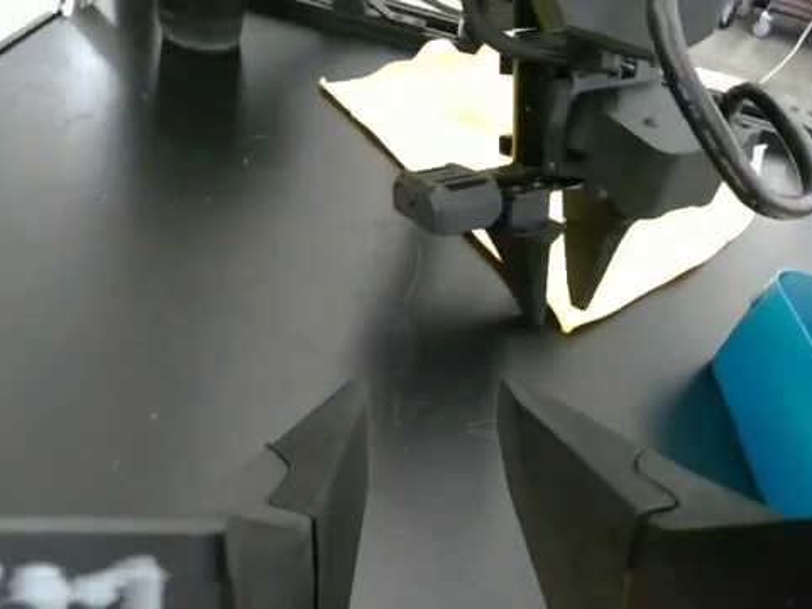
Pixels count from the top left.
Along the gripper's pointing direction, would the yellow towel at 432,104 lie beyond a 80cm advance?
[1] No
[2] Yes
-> 1
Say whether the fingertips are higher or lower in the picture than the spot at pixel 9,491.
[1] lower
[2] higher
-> 2
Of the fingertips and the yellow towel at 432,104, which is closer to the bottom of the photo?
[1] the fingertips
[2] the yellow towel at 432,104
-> 1
